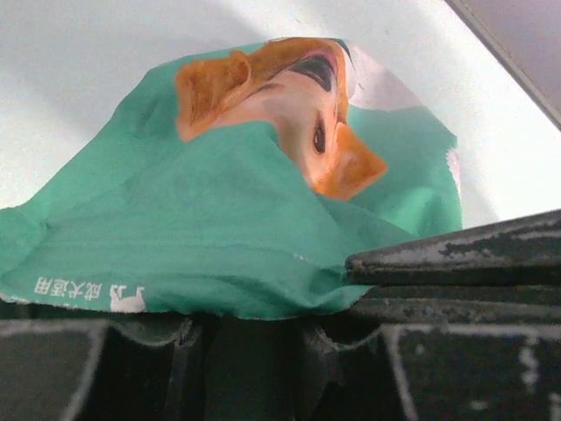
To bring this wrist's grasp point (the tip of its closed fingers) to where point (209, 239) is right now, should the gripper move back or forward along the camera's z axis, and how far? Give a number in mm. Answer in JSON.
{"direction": "back", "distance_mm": 65}

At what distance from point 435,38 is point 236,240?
529 mm

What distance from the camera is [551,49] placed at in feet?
1.76

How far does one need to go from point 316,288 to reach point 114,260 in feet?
0.15

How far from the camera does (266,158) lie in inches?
3.94

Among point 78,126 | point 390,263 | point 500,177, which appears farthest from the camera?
point 500,177

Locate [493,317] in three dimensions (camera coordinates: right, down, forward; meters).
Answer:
(0.029, 0.014, 0.052)

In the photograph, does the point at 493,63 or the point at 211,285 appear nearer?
the point at 211,285

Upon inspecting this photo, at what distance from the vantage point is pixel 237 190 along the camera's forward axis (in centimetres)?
9.3

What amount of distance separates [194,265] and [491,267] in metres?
0.05

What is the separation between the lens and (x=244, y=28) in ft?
1.46

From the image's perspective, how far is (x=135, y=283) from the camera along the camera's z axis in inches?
3.04

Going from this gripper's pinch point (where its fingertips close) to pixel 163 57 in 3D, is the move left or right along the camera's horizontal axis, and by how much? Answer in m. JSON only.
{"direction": "left", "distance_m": 0.121}

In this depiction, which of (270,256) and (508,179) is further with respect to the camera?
(508,179)

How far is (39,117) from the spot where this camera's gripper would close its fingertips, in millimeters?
346

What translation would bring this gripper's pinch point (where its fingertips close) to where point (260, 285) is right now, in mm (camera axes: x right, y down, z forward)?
(7, -3, -74)

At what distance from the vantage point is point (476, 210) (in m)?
0.47

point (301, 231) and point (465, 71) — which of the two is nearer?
point (301, 231)

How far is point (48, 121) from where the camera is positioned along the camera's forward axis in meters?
0.38

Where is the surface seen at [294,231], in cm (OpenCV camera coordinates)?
(0.3, 0.5, 8.6)

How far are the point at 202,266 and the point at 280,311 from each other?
19mm

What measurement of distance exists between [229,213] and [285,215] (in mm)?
13

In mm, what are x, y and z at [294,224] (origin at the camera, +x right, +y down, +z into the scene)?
(3, 3, 87)

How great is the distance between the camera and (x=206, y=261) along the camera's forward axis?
7.9 centimetres

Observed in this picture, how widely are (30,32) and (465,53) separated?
53.1 cm

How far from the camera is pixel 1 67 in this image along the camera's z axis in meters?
0.37

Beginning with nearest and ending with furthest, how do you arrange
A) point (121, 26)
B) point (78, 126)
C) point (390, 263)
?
point (390, 263)
point (78, 126)
point (121, 26)
